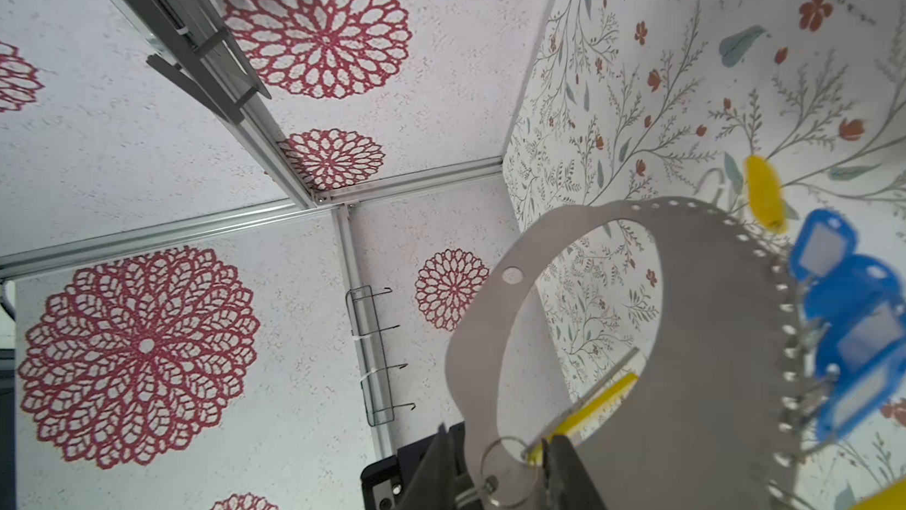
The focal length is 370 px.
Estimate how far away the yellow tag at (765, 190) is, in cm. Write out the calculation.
Real span ≈ 4.6 cm
Opposite edges: (761, 157), (770, 231)
Span in the image = sqrt((770 - 761)^2 + (231 - 157)^2) = 75 px
Depth = focal length * real span / span in the image = 370 * 4.6 / 75 = 22.7 cm
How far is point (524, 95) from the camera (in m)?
0.60
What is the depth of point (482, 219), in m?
0.85
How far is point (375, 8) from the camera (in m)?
0.44
